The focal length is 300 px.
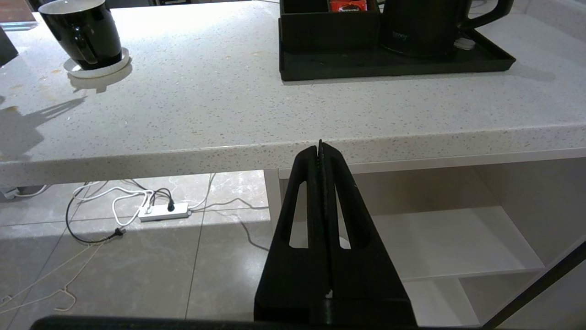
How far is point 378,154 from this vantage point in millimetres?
342

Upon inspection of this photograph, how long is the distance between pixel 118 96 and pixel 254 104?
0.636ft

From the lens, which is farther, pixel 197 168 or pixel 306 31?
pixel 306 31

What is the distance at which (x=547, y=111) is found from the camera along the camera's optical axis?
34.0cm

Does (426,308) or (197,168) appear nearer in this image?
(197,168)

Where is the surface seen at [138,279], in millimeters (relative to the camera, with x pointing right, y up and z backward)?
(-578, -427, -1096)

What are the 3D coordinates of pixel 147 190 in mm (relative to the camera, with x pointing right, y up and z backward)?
(-680, -118, -1371)

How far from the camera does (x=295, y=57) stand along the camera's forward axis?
17.69 inches

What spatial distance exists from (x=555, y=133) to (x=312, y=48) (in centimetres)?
34.2

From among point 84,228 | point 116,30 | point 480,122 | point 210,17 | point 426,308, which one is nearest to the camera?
point 480,122

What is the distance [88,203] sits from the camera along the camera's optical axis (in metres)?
1.337

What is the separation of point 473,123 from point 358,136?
5.30 inches

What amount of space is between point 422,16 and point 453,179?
430 millimetres

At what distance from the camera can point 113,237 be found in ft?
3.988

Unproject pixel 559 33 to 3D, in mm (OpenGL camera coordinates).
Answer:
(442, 217, -483)

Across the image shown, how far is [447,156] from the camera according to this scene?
1.146 ft

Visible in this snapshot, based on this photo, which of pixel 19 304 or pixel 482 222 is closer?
pixel 482 222

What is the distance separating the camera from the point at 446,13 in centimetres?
42.3

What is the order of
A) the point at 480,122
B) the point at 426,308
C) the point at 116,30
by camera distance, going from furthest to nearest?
the point at 426,308, the point at 116,30, the point at 480,122

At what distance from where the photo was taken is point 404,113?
35.1 centimetres

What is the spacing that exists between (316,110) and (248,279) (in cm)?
87.9

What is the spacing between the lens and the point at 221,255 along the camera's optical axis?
1.138m

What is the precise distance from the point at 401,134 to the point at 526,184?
0.438 metres
